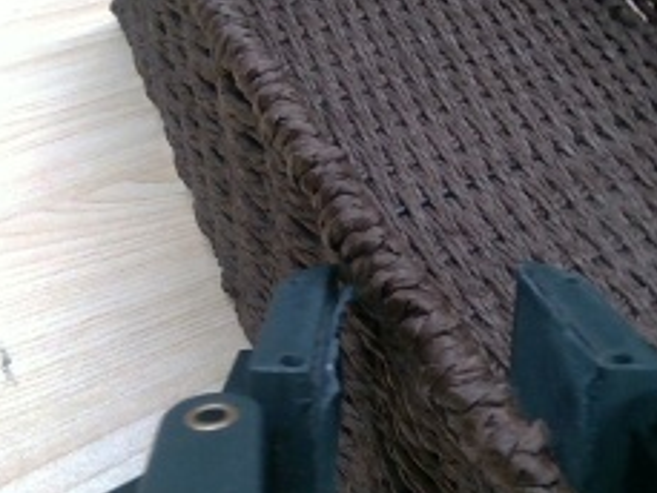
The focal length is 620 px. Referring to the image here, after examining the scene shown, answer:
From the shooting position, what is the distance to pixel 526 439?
0.071 meters

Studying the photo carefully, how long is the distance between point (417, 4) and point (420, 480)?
0.888 ft

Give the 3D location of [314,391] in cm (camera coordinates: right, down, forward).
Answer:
(-0.2, 1.7, 7.4)

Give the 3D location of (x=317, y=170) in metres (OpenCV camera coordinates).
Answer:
(-0.002, -0.012, 0.104)

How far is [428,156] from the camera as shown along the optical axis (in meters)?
0.249

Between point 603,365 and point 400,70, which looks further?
point 400,70

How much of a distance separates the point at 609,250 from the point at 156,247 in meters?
0.170

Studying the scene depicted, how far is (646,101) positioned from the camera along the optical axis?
0.891 feet

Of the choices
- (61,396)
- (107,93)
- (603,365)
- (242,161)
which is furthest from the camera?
(107,93)

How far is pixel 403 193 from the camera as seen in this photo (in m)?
0.237

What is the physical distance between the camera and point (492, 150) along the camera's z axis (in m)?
0.252

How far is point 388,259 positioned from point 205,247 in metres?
0.164

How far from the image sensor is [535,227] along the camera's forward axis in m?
0.227

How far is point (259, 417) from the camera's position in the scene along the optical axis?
0.070m

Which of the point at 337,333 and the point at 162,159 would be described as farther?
the point at 162,159

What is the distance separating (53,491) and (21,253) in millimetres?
96

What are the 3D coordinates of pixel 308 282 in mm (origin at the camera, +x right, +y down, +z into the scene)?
(-3, 6, 96)

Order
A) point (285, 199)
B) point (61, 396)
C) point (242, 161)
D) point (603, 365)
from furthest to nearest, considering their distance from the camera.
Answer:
1. point (61, 396)
2. point (242, 161)
3. point (285, 199)
4. point (603, 365)

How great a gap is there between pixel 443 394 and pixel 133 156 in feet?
0.752

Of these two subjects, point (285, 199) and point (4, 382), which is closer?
point (285, 199)

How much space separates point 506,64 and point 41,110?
21.3cm

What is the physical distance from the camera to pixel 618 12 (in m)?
0.310

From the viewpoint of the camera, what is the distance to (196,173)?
226 mm
